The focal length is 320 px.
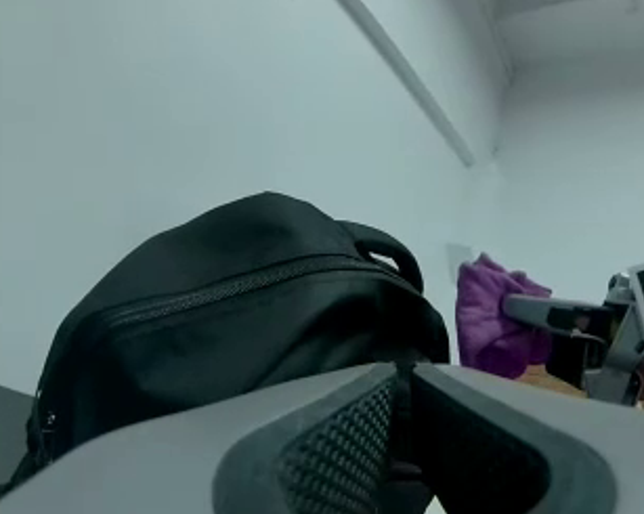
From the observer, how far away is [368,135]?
3.531 ft

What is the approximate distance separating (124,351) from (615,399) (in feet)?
1.157

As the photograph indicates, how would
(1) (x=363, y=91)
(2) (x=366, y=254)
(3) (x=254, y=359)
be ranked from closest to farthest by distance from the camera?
(3) (x=254, y=359) < (2) (x=366, y=254) < (1) (x=363, y=91)

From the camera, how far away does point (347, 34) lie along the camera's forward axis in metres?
0.951

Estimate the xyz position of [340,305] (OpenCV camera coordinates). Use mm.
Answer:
(10, 27, 179)

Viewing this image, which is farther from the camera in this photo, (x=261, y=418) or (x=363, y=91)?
(x=363, y=91)

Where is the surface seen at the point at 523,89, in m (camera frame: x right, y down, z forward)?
(1.303, -1.114, 1.625)

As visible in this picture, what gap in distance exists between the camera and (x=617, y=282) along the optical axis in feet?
0.746

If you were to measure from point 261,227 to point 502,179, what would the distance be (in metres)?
1.787

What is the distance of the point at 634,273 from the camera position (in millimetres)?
185

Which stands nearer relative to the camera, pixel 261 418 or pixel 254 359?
pixel 261 418

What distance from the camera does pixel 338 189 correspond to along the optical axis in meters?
1.023

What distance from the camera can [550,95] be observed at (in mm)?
1471

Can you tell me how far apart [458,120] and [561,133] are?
2.215 ft

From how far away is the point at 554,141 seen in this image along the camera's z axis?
1.386m

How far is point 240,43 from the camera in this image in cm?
74.4

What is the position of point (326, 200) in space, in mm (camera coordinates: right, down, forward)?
(10, -178, 1000)

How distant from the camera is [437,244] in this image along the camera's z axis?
4.709 feet

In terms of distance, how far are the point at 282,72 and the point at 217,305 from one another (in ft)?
2.834

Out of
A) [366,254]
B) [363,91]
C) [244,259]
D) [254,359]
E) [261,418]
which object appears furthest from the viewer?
[363,91]

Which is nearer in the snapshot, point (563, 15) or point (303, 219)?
point (303, 219)

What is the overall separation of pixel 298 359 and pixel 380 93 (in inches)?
45.96

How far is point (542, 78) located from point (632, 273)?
7.054 ft
